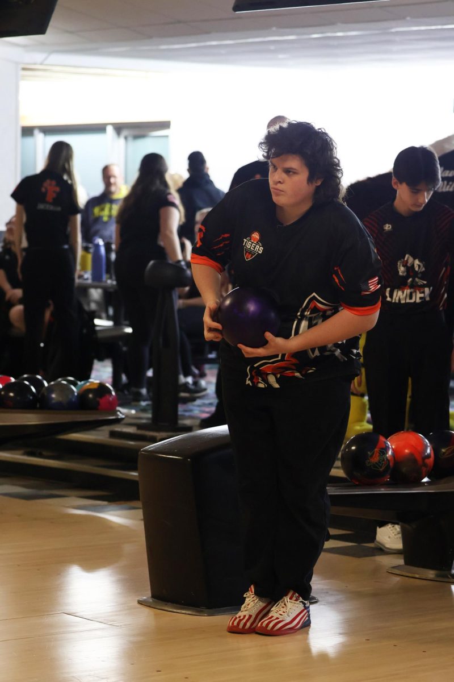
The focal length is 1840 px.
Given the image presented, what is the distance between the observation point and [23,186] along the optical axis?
11.5 meters

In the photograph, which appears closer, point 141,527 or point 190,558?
point 190,558

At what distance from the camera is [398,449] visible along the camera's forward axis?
6.13 m

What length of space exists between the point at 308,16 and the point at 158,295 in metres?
6.55

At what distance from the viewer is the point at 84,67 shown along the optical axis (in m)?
21.4

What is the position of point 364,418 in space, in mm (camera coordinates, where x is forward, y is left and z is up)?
(8950, -666, -376)

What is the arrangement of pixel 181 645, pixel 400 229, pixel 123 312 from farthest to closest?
pixel 123 312 > pixel 400 229 > pixel 181 645

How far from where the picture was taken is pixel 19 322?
12566 mm

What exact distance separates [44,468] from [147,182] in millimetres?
2661

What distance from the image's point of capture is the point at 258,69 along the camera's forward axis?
21.3 metres

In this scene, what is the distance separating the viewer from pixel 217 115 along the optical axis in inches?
952

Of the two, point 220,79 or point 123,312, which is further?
point 220,79

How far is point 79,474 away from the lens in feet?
30.1

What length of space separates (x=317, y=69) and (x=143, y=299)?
31.3ft

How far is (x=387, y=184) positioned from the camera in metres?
8.19

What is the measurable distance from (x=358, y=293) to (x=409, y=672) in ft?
3.19

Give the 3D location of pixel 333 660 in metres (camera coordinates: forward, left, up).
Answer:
(4.58, -0.26, -0.79)

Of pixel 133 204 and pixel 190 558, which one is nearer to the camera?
pixel 190 558

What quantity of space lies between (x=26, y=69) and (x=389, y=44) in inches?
260

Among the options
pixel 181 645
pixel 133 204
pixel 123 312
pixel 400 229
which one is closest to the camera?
pixel 181 645

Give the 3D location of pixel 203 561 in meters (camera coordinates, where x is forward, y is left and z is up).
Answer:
(5.30, 0.07, -0.63)

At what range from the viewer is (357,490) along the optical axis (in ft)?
19.3

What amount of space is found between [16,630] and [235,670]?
2.59 ft
